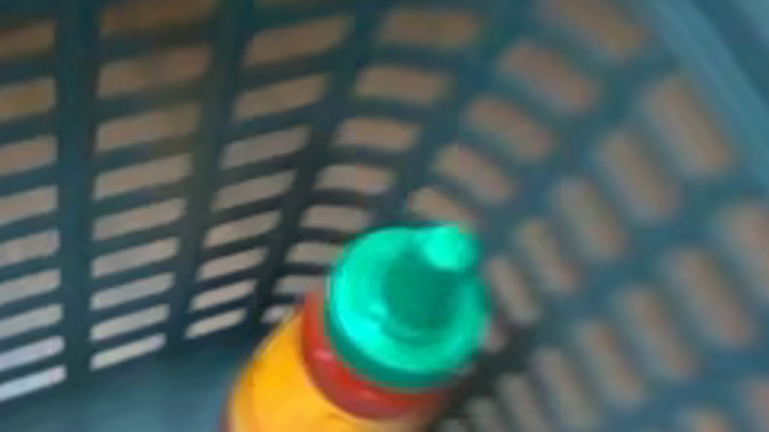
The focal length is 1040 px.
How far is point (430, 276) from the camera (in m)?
0.251
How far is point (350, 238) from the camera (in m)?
0.348
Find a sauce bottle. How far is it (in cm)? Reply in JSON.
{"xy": [344, 382], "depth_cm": 27.6}
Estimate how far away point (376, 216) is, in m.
0.334
